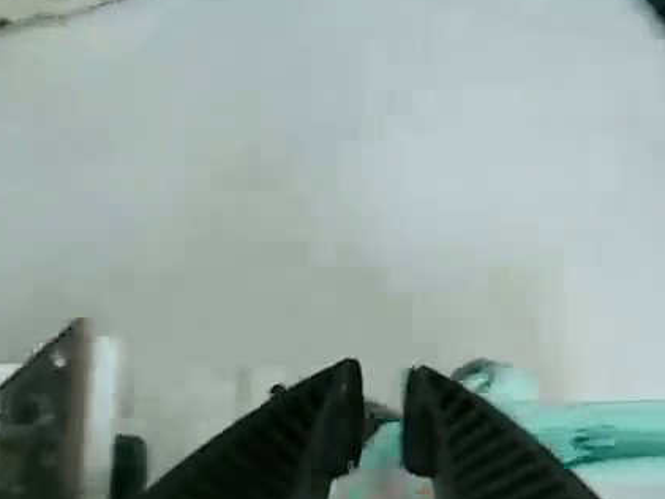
### How far away from the viewer does the spot at pixel (390, 363) sit? Give it in m.
0.381 m

### Tell me the distance between the camera and the spot at pixel (553, 368). Give it in m.
0.386 m

### Which is closer: the spot at pixel (41, 46), the spot at pixel (599, 368)?
the spot at pixel (599, 368)

### Q: distance between the spot at pixel (553, 368) and the spot at pixel (390, 363)? Give it in m.
0.090 m

### The spot at pixel (640, 150) — depth? Give it in m.
0.451 m

### How long would a straight line from the spot at pixel (599, 368) to the spot at pixel (41, 46) be? Give it in m.
0.382 m

### How far into the scene is the spot at pixel (357, 109), counting from the camera? Give it in m.
0.451 m

### Guess how far the spot at pixel (163, 457) is from the lens. Give it in m.
0.349 m

